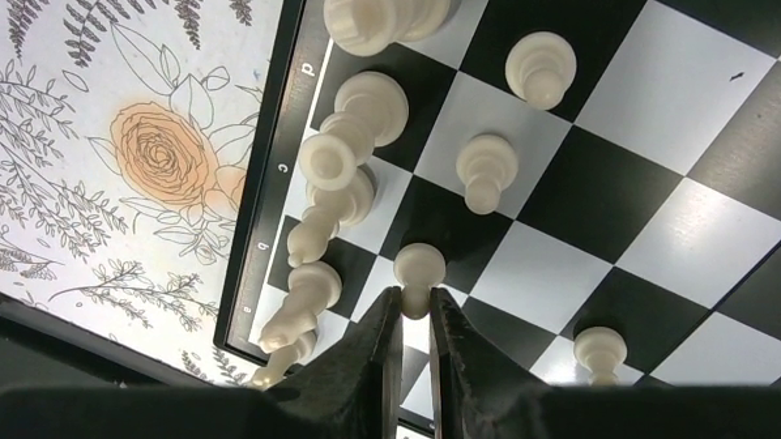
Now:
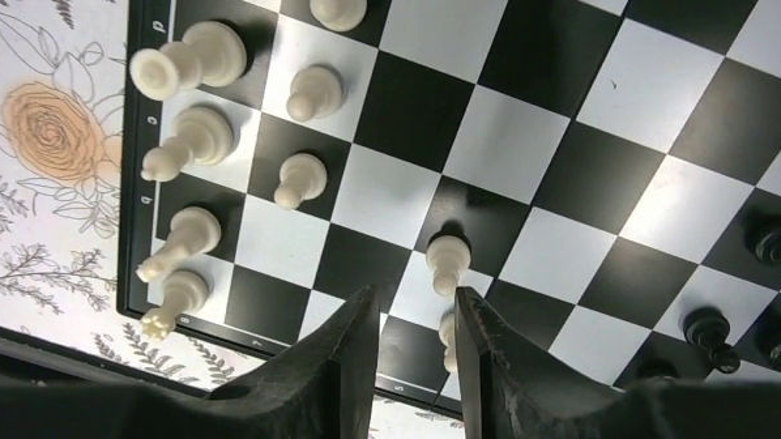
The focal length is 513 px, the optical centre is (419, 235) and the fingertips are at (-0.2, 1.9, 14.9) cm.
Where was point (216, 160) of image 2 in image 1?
[354, 222]
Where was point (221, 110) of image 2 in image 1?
[367, 169]
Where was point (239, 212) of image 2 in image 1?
[365, 272]
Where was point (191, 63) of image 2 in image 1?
[363, 141]
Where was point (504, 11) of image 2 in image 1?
[746, 98]
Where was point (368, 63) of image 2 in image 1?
[555, 137]
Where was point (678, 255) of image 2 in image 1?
out of view
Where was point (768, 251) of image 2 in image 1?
out of view
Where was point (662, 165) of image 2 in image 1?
out of view
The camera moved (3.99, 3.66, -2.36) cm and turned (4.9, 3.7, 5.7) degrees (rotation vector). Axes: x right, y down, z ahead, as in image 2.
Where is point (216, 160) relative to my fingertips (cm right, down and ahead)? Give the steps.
In image 1: (354, 222)
Lens distortion: small
With the camera's turn undone = (354, 222) rotated by (-4.9, -3.7, -5.7) degrees = (321, 274)
Disparity in y = 274 - 160 = 114 px
Pixels from centre = 274 - 235 = 39 px
Depth = (focal length * move down - pixels from centre * move ahead) / disparity = (513 * 3.66 - 39 * (-2.36)) / 114 = (1877.58 - (-92.04)) / 114 = 1969.62 / 114 = 17.3 cm
Right of the camera = (x - centre x) * depth / focal length = (216 - 419) * 17.3 / 513 = -6.8 cm
Down from the camera = (y - centre y) * depth / focal length = (160 - 235) * 17.3 / 513 = -2.5 cm
Offset = (right, down, depth) - fingertips = (-6.8, -2.5, 17.3) - (-0.2, 1.9, 14.9) = (-6.6, -4.4, 2.4) cm
If I closed now, would that point be between the fingertips? no
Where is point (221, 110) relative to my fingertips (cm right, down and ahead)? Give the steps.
In image 1: (367, 169)
Lens distortion: small
With the camera's turn undone = (367, 169) rotated by (-4.9, -3.7, -5.7) degrees = (330, 220)
Disparity in y = 220 - 110 = 110 px
Pixels from centre = 220 - 235 = -15 px
Depth = (focal length * move down - pixels from centre * move ahead) / disparity = (513 * 3.66 - (-15) * (-2.36)) / 110 = (1877.58 - 35.4) / 110 = 1842.18 / 110 = 16.7 cm
Right of the camera = (x - centre x) * depth / focal length = (221 - 419) * 16.7 / 513 = -6.4 cm
Down from the camera = (y - centre y) * depth / focal length = (110 - 235) * 16.7 / 513 = -4.1 cm
Offset = (right, down, depth) - fingertips = (-6.4, -4.1, 16.7) - (-0.2, 1.9, 14.9) = (-6.2, -6.0, 1.8) cm
If I closed now, would that point be between the fingertips? no
